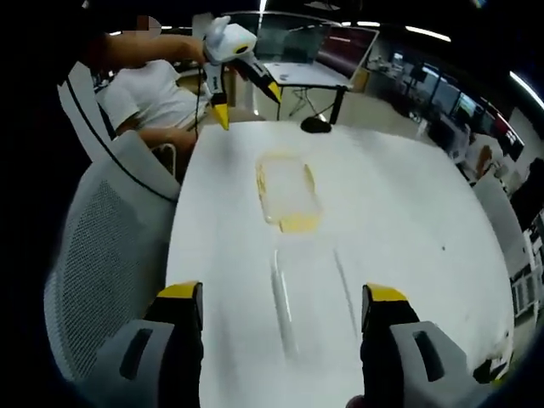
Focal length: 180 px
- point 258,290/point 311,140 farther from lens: Point 311,140.
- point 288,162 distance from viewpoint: 403 mm.
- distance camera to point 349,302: 232 mm.
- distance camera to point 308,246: 285 mm.
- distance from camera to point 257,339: 193 mm.
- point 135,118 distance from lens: 519 mm.
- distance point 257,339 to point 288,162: 352 mm.
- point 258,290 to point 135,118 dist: 823 mm.
